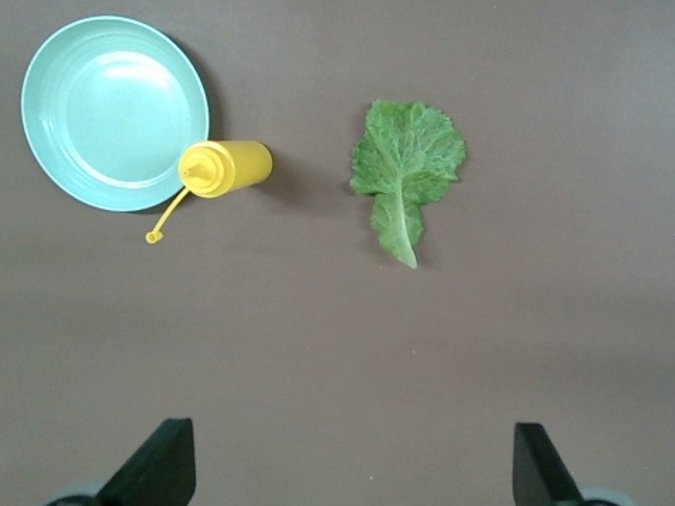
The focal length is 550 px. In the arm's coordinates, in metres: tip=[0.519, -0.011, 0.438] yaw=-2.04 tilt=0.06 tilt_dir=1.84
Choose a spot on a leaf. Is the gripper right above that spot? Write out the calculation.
Leaf: at (409, 155)
Where the gripper would land: (398, 232)
Offset right in the picture ~ 0.013 m
Offset up in the picture ~ 0.079 m
Picture right, in the arm's axes = (cos(yaw), sin(yaw)) = (cos(-2.04), sin(-2.04)) = (-0.452, -0.892)
Picture up, in the arm's axes = (-sin(yaw), cos(yaw)) = (0.892, -0.452)
Move = offset right * picture right + offset up * picture up = 0.013 * (-0.452, -0.892) + 0.079 * (0.892, -0.452) = (0.065, -0.047) m
New position = tip + move = (0.519, -0.011) + (0.065, -0.047) = (0.584, -0.058) m
Distance to move = sqrt(0.065**2 + (-0.047)**2) = 0.080 m
Lined up (within 0.02 m)? 0.080 >= 0.02, so no
